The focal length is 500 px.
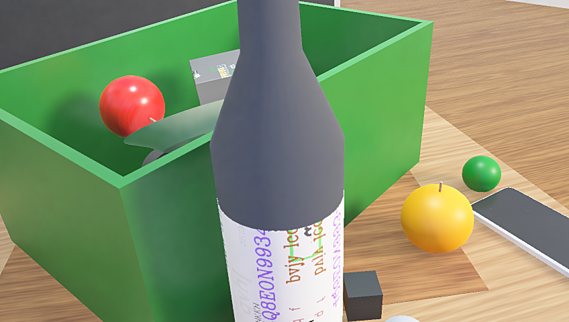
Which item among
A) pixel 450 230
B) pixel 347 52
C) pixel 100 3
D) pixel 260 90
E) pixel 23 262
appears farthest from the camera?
pixel 100 3

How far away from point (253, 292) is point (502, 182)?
0.374 metres

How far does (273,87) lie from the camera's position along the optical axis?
243 mm

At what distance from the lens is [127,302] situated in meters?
0.350

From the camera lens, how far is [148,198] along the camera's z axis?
0.964ft

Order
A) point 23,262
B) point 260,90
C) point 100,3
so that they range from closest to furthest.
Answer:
point 260,90
point 23,262
point 100,3

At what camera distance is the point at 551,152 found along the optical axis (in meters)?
1.793

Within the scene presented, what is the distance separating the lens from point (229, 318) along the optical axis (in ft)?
1.302

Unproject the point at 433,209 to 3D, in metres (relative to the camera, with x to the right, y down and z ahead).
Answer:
(0.129, 0.042, 0.433)

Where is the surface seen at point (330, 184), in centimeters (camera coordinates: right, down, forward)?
(2.5, 1.3, 26.7)

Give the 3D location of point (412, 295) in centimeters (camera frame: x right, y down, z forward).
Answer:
(10.9, 11.4, 42.2)

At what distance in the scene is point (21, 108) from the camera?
1.546 ft

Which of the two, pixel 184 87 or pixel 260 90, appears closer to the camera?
pixel 260 90

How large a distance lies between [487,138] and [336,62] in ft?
4.841

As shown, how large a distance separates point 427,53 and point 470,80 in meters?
2.018

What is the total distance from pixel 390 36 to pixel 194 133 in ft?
0.801

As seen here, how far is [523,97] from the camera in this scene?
2.198 meters

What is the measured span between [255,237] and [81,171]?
0.382ft

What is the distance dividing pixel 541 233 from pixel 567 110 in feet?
6.155

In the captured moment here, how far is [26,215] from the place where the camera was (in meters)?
0.430

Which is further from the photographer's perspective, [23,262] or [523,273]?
[23,262]

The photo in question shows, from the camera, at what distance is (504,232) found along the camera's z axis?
475 mm

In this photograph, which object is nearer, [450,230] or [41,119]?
[450,230]
